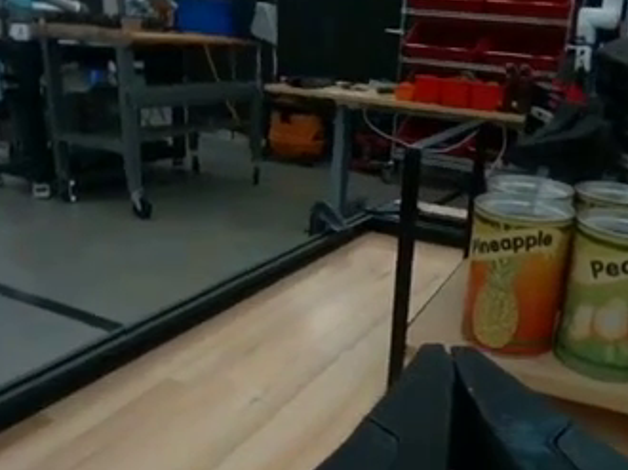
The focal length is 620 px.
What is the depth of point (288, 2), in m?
4.668
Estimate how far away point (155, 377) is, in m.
0.446
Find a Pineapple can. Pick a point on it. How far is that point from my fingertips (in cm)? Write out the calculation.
Where the fingertips would meet: pixel (461, 382), depth ≈ 11.0 cm
Pineapple can: pixel (520, 223), depth ≈ 40.2 cm
Ahead = object depth - fingertip depth = 40.2 - 11.0 = 29.2 cm
Right of the fingertips ≈ 6.6 cm
Down from the fingertips ≈ -5.3 cm
Total distance = √(ahead² + right² + down²) = √(29.2² + 6.6² + (-5.3)²) = 30.4 cm
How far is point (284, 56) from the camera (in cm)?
477.0
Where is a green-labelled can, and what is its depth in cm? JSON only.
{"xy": [625, 240], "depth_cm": 38.1}
